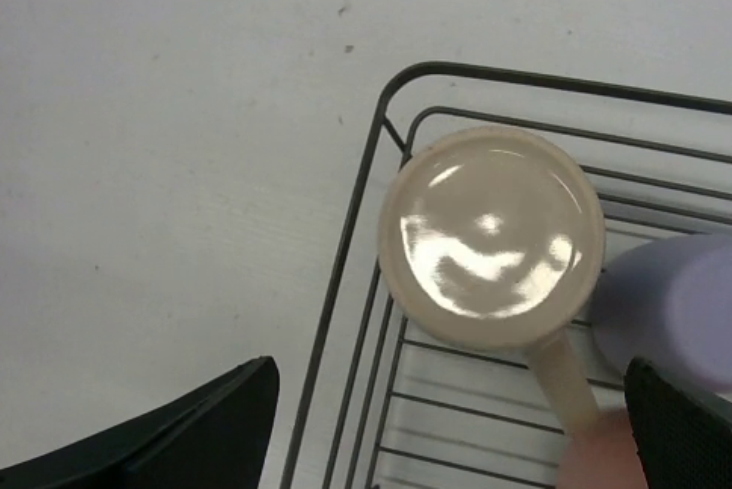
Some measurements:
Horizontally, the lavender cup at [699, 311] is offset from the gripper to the right.
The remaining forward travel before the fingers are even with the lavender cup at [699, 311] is 0.045 m.
